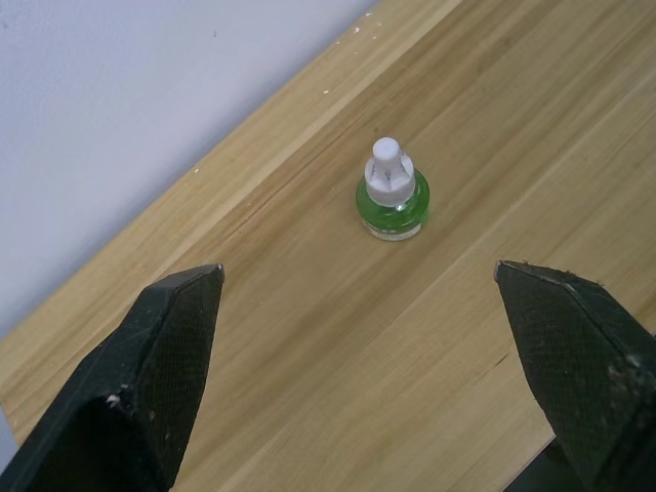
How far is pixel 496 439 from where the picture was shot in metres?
0.236

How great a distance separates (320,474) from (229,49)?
0.335 m

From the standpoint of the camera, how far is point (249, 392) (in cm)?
28.0

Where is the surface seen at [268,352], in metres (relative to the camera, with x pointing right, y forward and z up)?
(-0.042, 0.286, -0.076)

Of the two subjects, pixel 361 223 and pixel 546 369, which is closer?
pixel 546 369

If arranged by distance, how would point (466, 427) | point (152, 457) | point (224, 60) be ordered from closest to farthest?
point (152, 457) < point (466, 427) < point (224, 60)

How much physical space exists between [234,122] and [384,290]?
233 mm

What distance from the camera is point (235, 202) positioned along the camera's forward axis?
1.123 feet

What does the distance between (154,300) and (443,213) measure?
248 mm

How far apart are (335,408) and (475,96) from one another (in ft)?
0.844

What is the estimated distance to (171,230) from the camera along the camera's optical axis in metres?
0.348

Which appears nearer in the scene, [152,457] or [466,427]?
[152,457]

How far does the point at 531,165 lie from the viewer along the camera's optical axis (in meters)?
0.288

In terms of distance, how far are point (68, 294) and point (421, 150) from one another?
1.065ft

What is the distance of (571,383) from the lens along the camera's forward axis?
0.236 ft

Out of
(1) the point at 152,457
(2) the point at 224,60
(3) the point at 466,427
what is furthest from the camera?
(2) the point at 224,60

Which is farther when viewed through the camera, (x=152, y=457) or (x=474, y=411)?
(x=474, y=411)

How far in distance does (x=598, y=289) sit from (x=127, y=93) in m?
0.334

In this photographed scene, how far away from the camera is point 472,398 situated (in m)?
0.245

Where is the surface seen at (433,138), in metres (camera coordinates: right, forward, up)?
(0.083, 0.315, 0.083)

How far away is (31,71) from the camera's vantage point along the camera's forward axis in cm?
25.5

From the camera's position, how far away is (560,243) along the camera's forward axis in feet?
0.868

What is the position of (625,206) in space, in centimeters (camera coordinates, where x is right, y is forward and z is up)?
(19.7, 26.2, 2.5)
